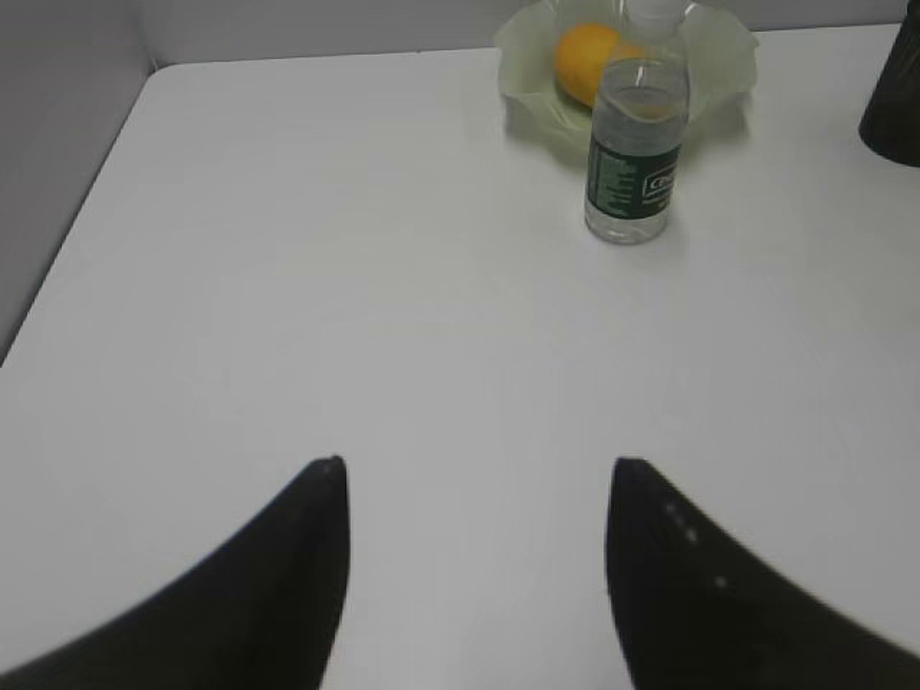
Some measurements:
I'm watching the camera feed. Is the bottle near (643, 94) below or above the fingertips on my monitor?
above
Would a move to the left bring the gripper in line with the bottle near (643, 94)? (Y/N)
N
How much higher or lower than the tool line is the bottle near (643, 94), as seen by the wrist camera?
up by 4.7 centimeters
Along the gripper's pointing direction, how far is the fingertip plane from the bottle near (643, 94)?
34.3 centimeters
